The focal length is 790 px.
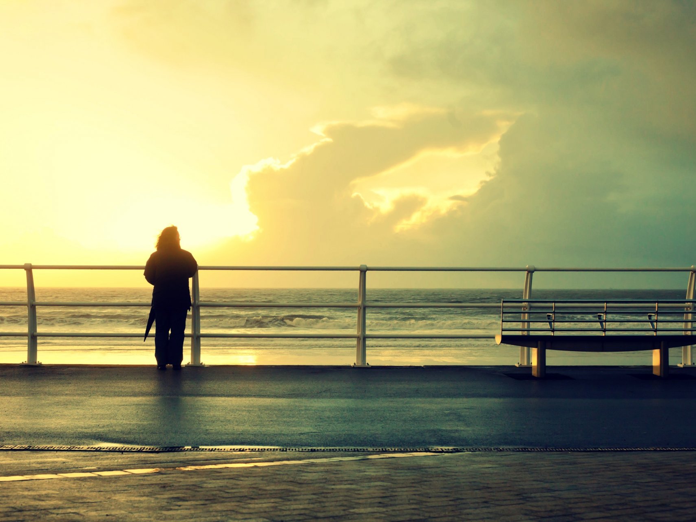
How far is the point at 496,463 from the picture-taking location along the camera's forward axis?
16.7 feet

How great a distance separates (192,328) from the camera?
33.1 feet

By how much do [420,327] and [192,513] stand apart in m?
39.8

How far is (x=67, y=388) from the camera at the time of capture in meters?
8.49

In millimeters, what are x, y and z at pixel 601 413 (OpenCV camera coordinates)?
(2319, 1395, 7161)

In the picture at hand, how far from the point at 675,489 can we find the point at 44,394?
246 inches

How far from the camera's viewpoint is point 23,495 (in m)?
4.16

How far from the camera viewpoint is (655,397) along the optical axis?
8.15 m

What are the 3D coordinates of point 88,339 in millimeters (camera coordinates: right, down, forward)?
(-9245, 2786, 28125)

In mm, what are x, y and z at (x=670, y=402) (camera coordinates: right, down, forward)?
(3227, 1417, 7805)

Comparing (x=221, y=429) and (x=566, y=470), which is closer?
(x=566, y=470)

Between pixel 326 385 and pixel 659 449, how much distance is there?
396cm

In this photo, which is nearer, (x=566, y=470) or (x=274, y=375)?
(x=566, y=470)

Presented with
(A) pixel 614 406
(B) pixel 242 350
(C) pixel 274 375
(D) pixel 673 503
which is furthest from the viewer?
(B) pixel 242 350

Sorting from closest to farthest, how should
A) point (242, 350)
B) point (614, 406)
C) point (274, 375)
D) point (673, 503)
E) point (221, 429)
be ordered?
point (673, 503), point (221, 429), point (614, 406), point (274, 375), point (242, 350)

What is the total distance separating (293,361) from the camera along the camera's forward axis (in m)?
16.3

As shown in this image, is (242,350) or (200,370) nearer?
(200,370)

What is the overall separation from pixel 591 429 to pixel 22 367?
737 cm

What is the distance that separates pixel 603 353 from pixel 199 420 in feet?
48.5

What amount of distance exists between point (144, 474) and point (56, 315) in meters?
51.2

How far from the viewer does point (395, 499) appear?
4.14m

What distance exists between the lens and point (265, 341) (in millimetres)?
27728

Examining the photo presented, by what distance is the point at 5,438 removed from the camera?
19.4 ft
